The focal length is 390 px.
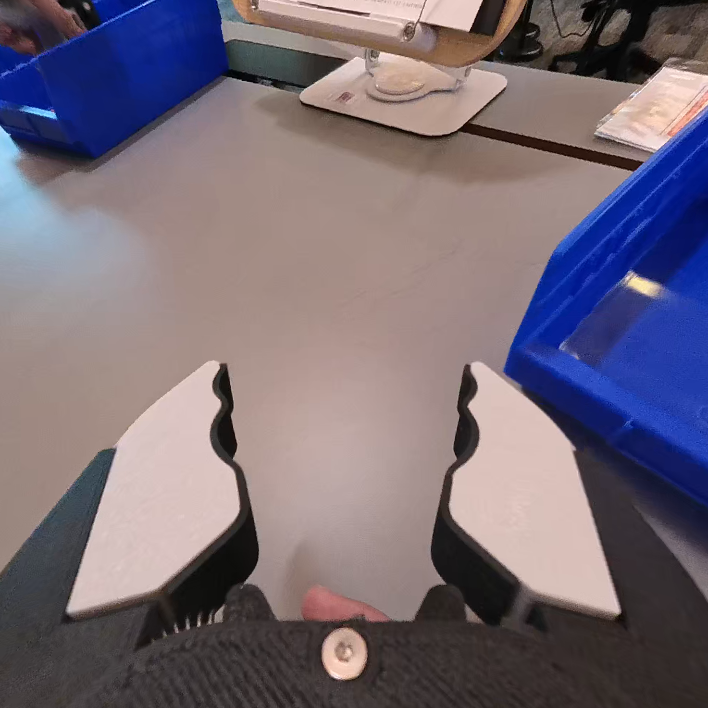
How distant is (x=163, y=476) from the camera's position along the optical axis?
0.077 m

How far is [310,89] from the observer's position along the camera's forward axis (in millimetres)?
539

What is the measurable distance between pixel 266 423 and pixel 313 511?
2.65 inches

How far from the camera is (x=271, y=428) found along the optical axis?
0.247 m

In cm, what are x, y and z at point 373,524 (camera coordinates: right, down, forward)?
(1.0, 9.5, 20.7)

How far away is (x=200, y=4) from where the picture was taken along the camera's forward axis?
1.747 ft

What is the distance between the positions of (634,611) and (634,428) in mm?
153

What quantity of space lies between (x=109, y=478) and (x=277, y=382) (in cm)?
19.2

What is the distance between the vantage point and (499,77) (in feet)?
1.689

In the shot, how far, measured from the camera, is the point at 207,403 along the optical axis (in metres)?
0.101

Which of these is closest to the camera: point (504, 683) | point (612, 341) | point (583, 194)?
point (504, 683)

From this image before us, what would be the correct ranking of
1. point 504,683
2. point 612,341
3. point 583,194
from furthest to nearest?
1. point 583,194
2. point 612,341
3. point 504,683

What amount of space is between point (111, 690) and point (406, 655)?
3.6cm

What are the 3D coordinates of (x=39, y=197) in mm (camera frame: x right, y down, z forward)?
(-356, -173, 442)

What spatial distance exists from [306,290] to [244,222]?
0.118 meters

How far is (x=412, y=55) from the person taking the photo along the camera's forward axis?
36.9cm

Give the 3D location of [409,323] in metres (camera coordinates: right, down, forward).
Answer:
(0.040, -0.021, 0.292)

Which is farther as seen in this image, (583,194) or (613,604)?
(583,194)

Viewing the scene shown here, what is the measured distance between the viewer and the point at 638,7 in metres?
1.585

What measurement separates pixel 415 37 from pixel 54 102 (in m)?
0.374

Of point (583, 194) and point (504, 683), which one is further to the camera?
point (583, 194)

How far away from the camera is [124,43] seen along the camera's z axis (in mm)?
465
